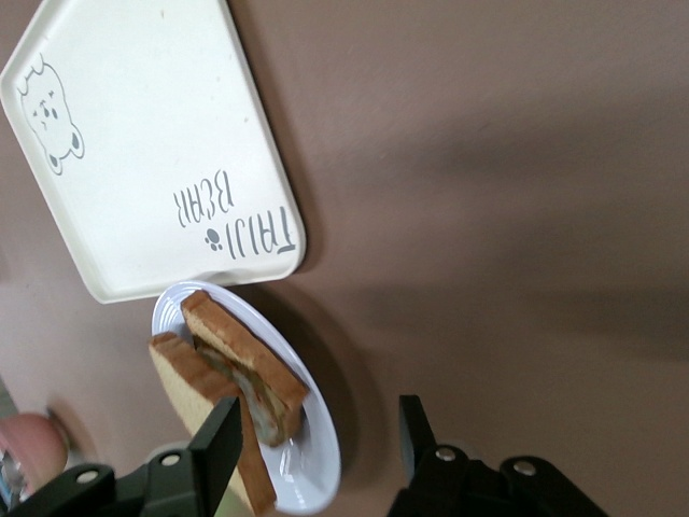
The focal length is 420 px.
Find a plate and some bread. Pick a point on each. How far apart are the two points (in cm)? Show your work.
Plate: pixel (303, 465), depth ~ 33.4 cm
Bread: pixel (276, 392), depth ~ 27.4 cm
Gap across the image ~ 7.9 cm
Depth gap = 33.4 - 27.4 = 6.0 cm
Total distance = sqrt(gap across the image**2 + depth gap**2) = sqrt(7.9**2 + 6.0**2) = 9.9 cm
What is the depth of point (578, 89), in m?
0.166
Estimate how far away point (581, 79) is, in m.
0.164
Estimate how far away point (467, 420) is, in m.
0.256
